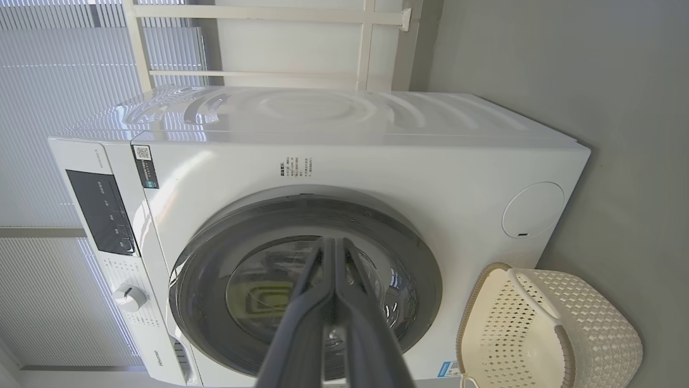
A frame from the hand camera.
range to the spot at pixel (40, 182): 1212 mm
range the spot at pixel (119, 115) to the spot at pixel (291, 206): 354 mm
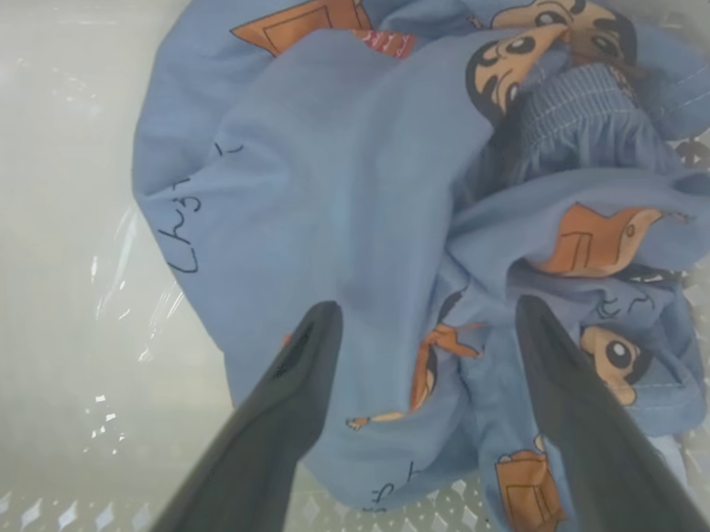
range to the spot at pixel (129, 493): 234 mm
range the spot at pixel (29, 488) to the spot at pixel (61, 428): 29 mm
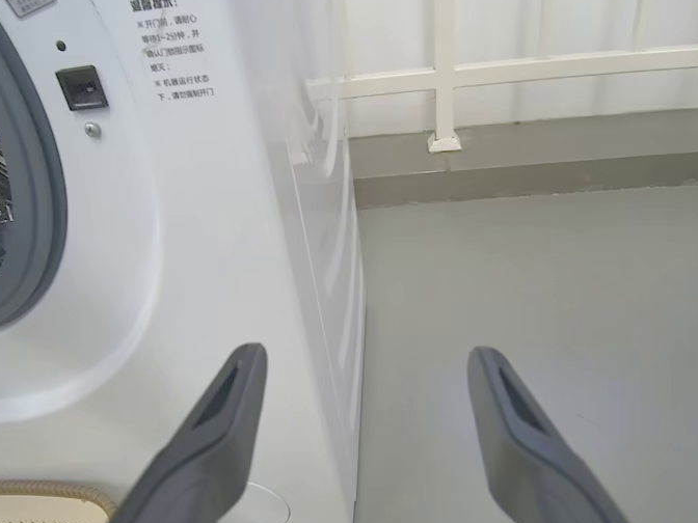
range to the spot at pixel (384, 264): 852 mm
range the spot at pixel (49, 48) to the spot at pixel (306, 25): 193 mm
